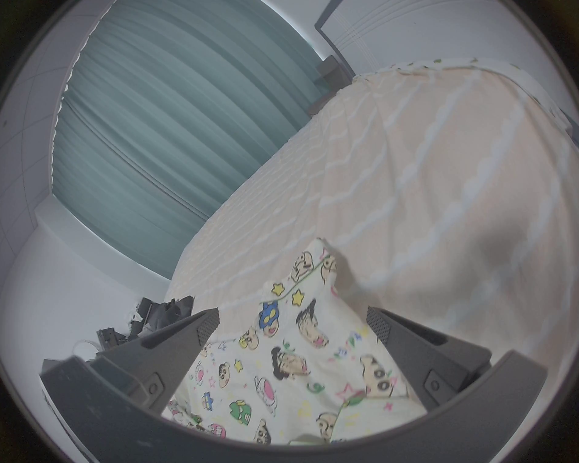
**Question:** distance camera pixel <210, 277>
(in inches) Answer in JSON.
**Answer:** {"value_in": 20.6}

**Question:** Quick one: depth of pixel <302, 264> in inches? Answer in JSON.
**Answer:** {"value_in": 9.4}

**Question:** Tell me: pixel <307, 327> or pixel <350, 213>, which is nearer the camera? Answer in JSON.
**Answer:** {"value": "pixel <307, 327>"}

